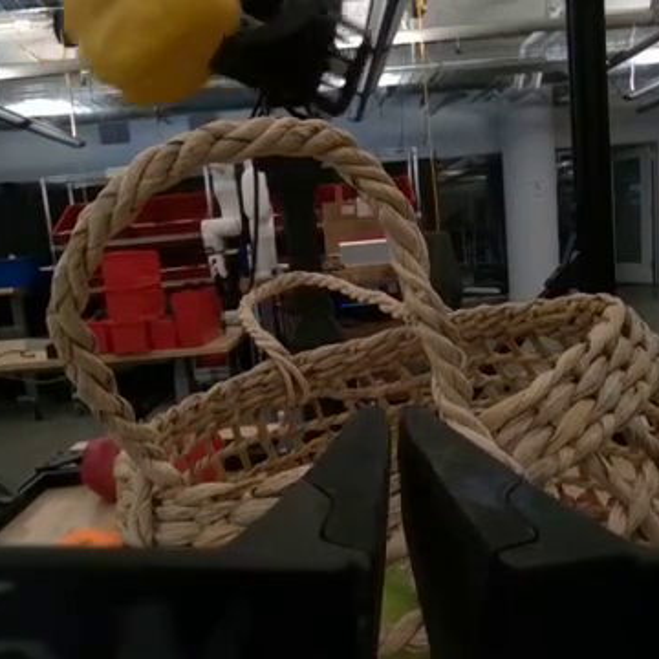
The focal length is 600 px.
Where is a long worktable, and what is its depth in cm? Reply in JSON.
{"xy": [10, 359], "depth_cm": 225.0}
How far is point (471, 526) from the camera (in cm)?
6.7
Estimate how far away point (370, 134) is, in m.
4.548
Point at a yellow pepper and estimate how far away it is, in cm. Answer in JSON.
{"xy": [132, 26], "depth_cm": 30.9}
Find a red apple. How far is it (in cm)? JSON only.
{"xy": [99, 454], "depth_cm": 69.5}
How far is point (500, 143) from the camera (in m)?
4.597
